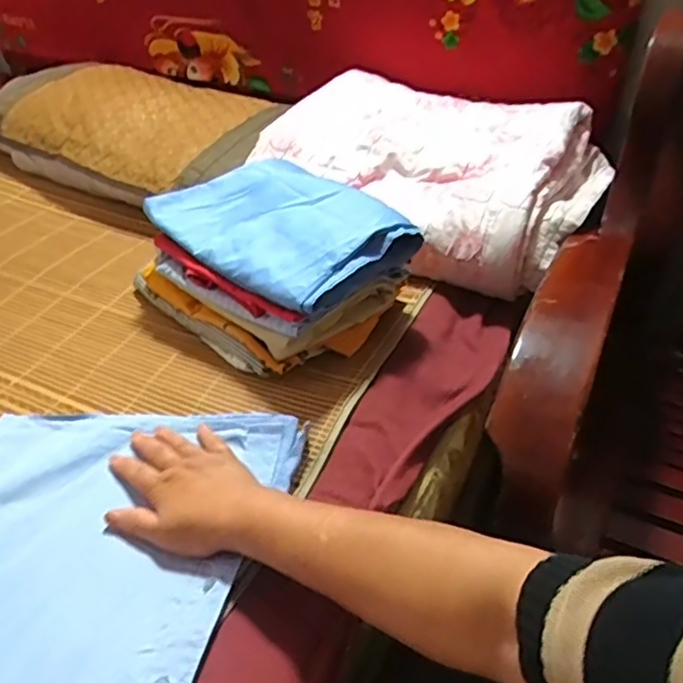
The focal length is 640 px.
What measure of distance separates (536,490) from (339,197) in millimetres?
378

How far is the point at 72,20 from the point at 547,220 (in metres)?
1.004

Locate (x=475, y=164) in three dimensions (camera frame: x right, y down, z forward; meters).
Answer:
(0.171, -0.225, 0.820)

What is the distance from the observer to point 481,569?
396 mm

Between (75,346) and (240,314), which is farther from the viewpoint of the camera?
(75,346)

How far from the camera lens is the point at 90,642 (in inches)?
18.49

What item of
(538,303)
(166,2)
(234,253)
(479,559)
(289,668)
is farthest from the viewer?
(166,2)

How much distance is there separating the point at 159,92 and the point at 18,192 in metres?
0.290

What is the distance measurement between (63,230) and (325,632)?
69.4cm

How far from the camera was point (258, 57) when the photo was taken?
3.739 ft

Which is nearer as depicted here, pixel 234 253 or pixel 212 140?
pixel 234 253

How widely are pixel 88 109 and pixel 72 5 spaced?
326 mm

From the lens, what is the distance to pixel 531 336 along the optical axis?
0.595 metres

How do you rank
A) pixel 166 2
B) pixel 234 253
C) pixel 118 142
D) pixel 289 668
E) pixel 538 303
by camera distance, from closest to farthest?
pixel 289 668 → pixel 538 303 → pixel 234 253 → pixel 118 142 → pixel 166 2

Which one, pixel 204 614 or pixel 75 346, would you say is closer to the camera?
pixel 204 614

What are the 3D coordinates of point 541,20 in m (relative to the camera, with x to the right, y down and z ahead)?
(0.280, -0.451, 0.902)

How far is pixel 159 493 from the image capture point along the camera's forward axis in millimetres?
551

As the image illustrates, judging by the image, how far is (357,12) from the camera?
3.299ft

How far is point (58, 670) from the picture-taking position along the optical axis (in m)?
0.451

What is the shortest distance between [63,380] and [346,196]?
37.3 cm

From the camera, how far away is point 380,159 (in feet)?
2.818

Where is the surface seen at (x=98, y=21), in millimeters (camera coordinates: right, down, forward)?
(-452, -595, 1195)

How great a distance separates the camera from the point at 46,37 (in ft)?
4.233
